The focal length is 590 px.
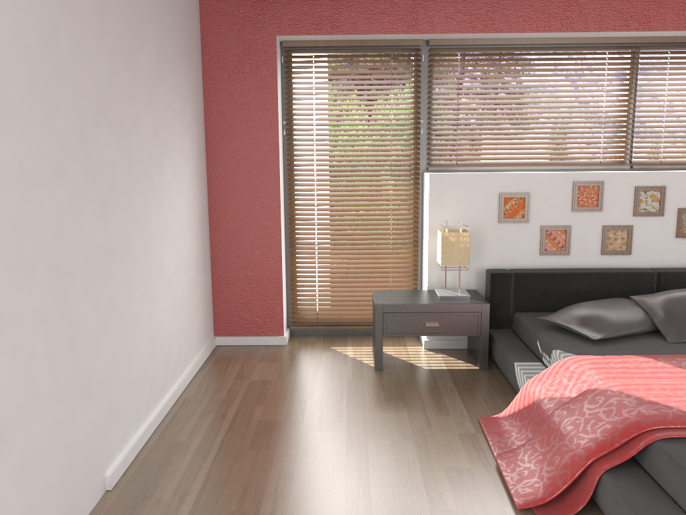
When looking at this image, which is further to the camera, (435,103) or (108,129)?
(435,103)

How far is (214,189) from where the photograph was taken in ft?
13.3

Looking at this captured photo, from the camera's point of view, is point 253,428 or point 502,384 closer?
point 253,428

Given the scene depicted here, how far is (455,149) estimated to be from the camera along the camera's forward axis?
13.7ft

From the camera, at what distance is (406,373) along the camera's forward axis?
364 centimetres

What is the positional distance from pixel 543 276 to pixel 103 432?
2.75m

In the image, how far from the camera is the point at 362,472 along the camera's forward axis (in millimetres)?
2489

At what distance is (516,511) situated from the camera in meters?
2.20

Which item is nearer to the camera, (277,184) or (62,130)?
(62,130)

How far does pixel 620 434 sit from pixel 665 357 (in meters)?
0.89

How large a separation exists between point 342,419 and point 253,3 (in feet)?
8.79

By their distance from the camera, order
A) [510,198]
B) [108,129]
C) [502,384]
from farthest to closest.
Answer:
[510,198], [502,384], [108,129]

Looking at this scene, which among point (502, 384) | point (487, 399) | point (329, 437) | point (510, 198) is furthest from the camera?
point (510, 198)

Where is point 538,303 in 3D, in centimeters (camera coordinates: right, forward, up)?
(127, 387, -30)

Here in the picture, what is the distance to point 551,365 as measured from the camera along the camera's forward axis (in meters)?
3.13

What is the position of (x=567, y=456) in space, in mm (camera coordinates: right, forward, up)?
(850, 2255, -754)

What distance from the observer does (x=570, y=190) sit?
394cm

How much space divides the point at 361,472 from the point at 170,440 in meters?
0.94

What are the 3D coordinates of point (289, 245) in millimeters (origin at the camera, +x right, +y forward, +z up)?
(-393, 4329, 85)

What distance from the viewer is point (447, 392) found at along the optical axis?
10.9ft

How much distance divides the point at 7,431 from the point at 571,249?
11.3 feet

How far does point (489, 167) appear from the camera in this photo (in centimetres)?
418

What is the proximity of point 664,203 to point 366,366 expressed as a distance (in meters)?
2.25
